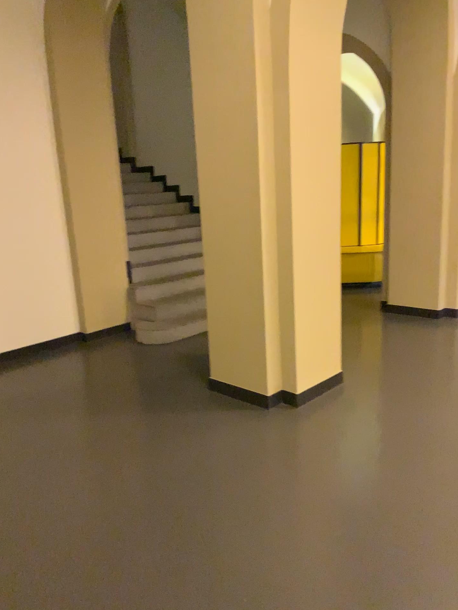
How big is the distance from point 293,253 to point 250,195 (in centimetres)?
45

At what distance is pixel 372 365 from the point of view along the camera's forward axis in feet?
13.1

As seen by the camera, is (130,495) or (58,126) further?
(58,126)

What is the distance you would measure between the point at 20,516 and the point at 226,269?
1.81m

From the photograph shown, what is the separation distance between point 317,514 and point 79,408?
1.87m

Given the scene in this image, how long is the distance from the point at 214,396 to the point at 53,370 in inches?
60.3

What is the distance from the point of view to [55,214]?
4.81m

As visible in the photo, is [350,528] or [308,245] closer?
[350,528]

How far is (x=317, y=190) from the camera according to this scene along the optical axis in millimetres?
3257

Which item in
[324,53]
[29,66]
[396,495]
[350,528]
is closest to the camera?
[350,528]

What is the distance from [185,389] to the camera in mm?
3714

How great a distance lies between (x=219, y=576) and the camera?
191 centimetres

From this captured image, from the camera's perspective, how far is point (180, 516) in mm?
2255

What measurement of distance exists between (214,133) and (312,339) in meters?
1.48

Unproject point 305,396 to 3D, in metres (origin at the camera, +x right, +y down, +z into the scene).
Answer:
(0.51, 0.62, 3.44)

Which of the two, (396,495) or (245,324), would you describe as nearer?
(396,495)

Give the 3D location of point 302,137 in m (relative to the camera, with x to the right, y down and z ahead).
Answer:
(0.45, -1.03, 3.12)

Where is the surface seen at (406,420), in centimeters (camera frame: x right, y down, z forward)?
(106, 69, 306)

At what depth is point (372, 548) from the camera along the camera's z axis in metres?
2.01

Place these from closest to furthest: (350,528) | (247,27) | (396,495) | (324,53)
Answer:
(350,528), (396,495), (247,27), (324,53)

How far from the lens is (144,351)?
15.4 feet

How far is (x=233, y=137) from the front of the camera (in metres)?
3.07

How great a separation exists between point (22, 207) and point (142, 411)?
2.38 metres
